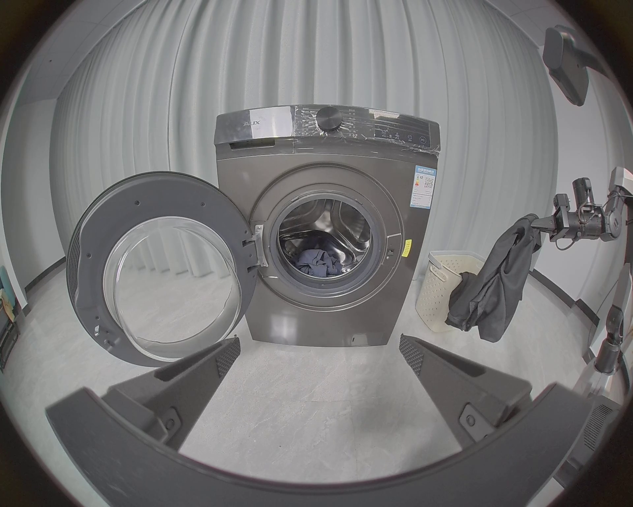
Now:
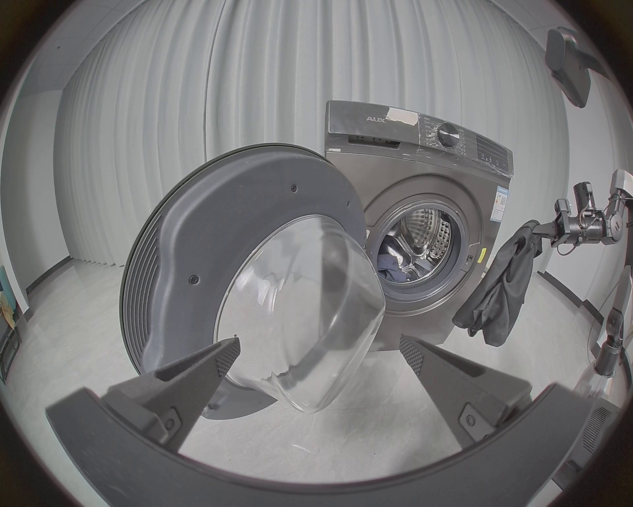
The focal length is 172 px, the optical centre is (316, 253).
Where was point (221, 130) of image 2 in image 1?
[182, 142]
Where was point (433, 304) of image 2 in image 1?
[358, 300]
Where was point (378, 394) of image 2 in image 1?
[300, 389]
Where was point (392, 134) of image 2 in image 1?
[267, 133]
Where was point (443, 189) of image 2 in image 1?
[335, 177]
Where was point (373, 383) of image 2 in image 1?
[298, 377]
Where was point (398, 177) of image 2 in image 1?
[279, 172]
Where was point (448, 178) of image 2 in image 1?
[339, 164]
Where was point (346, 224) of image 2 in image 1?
[208, 221]
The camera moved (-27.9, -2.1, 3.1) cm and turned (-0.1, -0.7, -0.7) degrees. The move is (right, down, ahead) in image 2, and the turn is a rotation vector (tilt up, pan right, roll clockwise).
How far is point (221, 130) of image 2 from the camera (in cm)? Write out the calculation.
Same point in image 1: (182, 142)
Lens distortion: too large to triangulate
Depth by eye ≈ 72.1 cm
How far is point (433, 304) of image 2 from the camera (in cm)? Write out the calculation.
Same point in image 1: (358, 300)
Lens distortion: too large to triangulate
Depth by eye ≈ 52.8 cm
